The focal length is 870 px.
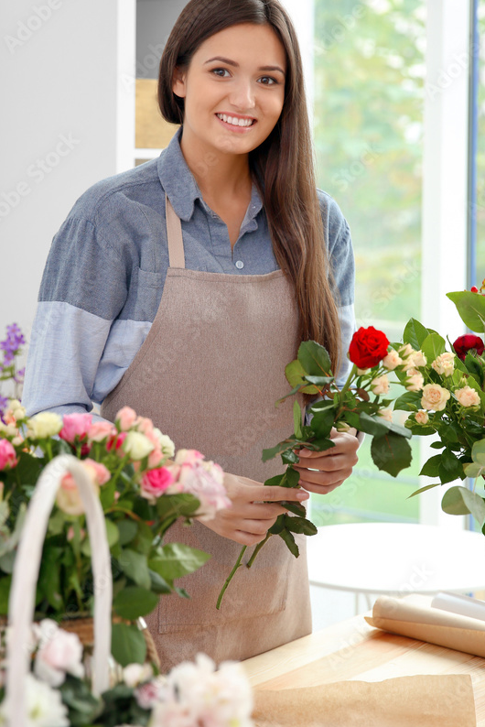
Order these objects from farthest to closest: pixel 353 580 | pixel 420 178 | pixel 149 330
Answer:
pixel 420 178 → pixel 353 580 → pixel 149 330

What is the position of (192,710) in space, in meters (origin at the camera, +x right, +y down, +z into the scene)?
(-0.03, 0.22, 0.57)

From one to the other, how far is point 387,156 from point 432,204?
0.62m

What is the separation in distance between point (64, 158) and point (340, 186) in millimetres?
1643

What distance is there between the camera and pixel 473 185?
122 inches

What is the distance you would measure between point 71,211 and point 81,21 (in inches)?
43.7

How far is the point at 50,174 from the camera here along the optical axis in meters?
2.34

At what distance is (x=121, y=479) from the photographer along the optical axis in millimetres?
735

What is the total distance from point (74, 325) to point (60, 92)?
1.21 meters

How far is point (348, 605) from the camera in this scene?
11.3ft

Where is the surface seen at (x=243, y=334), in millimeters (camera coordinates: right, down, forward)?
(2, -47, 1425)

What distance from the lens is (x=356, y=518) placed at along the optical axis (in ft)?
12.3

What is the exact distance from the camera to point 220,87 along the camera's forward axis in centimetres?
136

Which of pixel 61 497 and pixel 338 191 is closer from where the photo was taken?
pixel 61 497

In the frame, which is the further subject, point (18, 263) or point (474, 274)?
point (474, 274)

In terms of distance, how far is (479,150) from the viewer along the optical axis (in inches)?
123

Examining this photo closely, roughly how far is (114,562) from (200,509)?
9 cm

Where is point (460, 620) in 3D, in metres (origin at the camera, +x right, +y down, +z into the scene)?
(0.32, 0.38, 1.28)

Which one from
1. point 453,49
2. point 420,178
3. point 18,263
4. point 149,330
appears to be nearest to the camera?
point 149,330

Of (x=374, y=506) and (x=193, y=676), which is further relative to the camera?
(x=374, y=506)

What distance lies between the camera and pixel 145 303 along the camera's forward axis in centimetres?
136

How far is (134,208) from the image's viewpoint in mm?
1382

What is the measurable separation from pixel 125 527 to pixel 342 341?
960 mm
